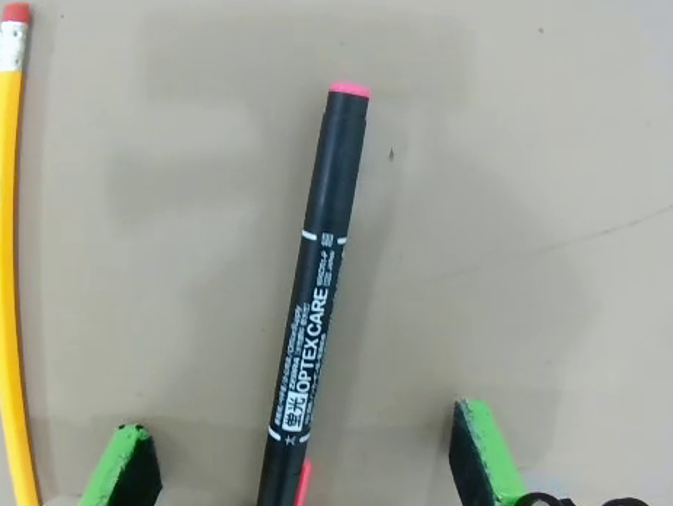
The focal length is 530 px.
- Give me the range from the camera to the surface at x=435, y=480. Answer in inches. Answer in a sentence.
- The surface at x=435, y=480 appears at a camera distance of 5.7 inches.
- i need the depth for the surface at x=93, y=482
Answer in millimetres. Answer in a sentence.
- The distance between the lens and the surface at x=93, y=482 is 98 millimetres.
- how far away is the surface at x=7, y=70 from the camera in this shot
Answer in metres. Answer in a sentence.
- The surface at x=7, y=70 lies at roughly 0.104 metres from the camera.
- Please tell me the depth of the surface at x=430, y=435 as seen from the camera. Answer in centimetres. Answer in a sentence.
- The surface at x=430, y=435 lies at roughly 14.2 centimetres from the camera.
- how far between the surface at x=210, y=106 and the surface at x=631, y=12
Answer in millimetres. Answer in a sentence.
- The distance of the surface at x=210, y=106 from the surface at x=631, y=12 is about 117 millimetres.
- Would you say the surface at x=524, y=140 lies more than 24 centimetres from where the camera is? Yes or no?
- No
